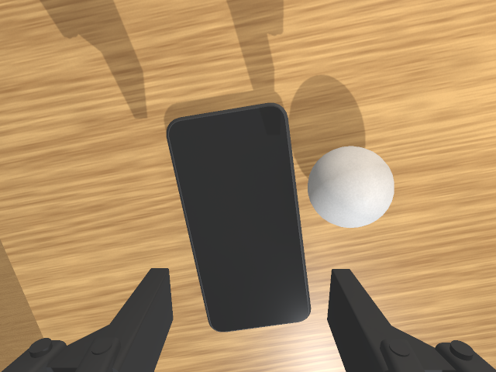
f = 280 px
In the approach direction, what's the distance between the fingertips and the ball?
about 1.1 inches
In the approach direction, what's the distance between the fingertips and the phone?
about 2.4 inches
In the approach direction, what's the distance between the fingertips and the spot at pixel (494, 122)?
about 2.8 inches
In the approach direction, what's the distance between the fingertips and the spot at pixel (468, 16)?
about 2.9 inches
